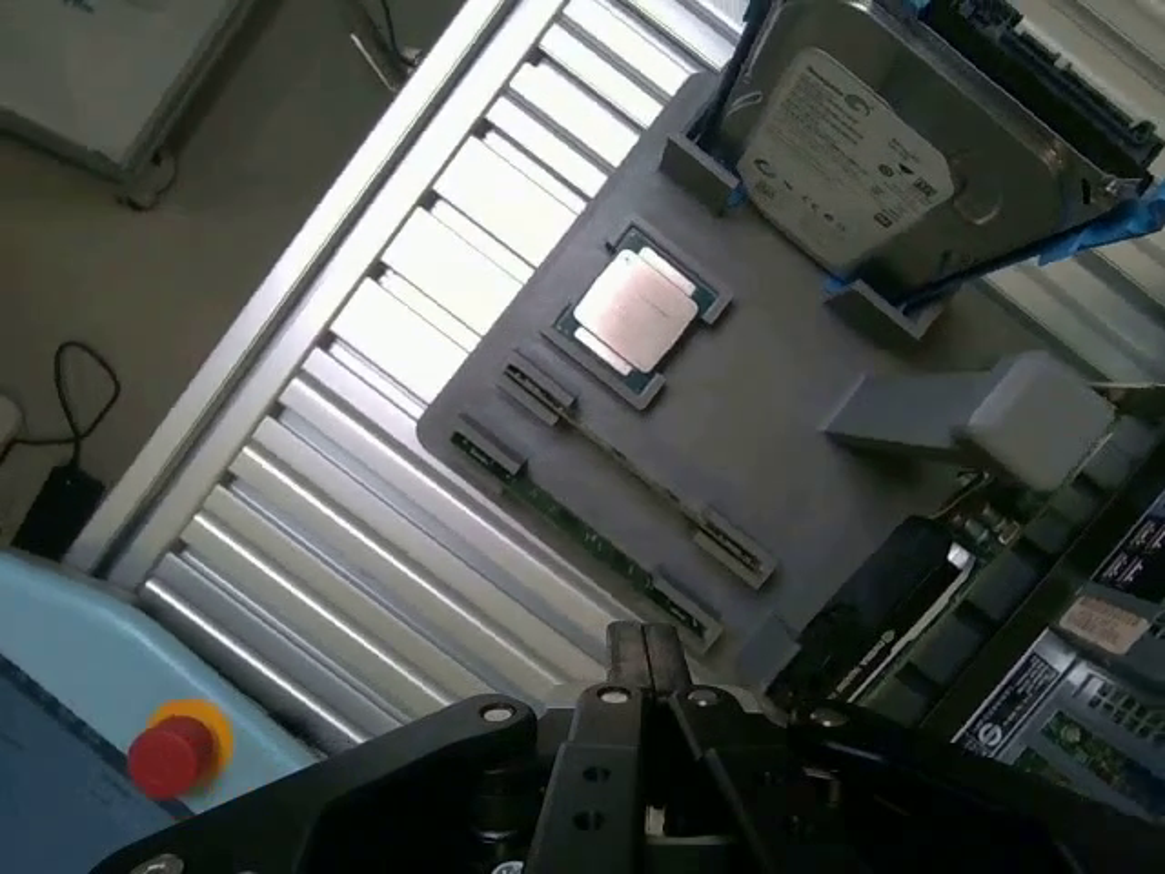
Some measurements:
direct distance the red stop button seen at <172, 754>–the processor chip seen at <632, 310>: 10.1 in
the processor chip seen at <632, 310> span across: 1.6 in
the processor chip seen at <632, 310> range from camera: 11.9 in
